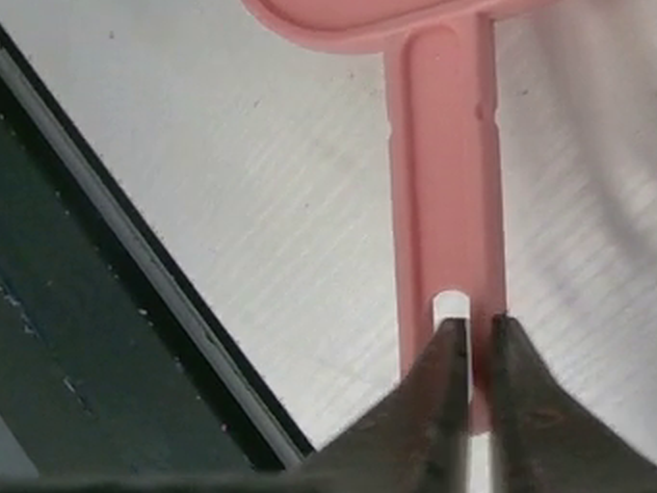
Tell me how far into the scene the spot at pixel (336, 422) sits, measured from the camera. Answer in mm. 271
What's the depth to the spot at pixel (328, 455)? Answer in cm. 9.1
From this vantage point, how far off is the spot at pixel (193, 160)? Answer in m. 0.279
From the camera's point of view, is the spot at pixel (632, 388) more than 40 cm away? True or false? False.
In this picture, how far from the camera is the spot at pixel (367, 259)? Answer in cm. 24.2
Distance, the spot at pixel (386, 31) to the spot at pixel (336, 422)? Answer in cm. 14.8
